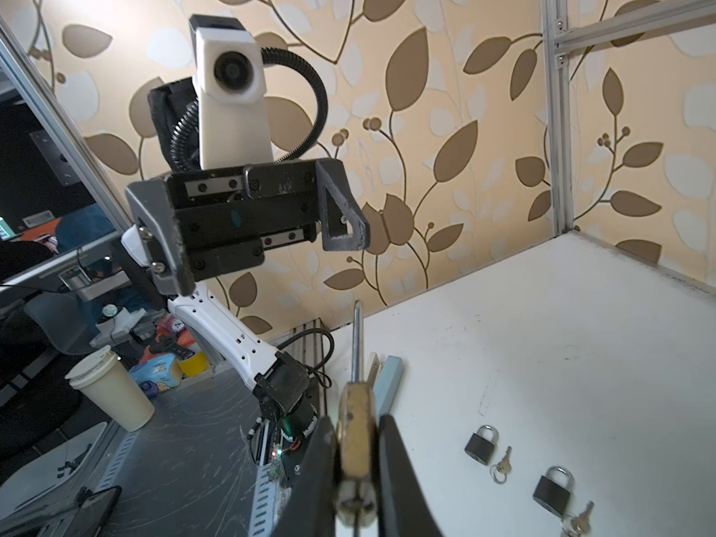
What's the distance to the spot at x=438, y=346 from the camera position? I need it in mm. -> 630mm
What depth does the camera see the spot at x=237, y=432 at? I need it in mm. -> 621mm
What is the depth value of the spot at x=33, y=62? I need it in mm. -> 554mm
What's the range from the camera to the spot at x=38, y=275? I need it in mm. -> 681mm
From this vantage point, how far off is the spot at x=49, y=517? I need it in mm. -> 598mm
Has the spot at x=350, y=50 got more than 300mm of space between it and the camera? -> Yes
Compute the depth of the spot at x=67, y=187 in camera coordinates. I need it in mm. -> 713mm
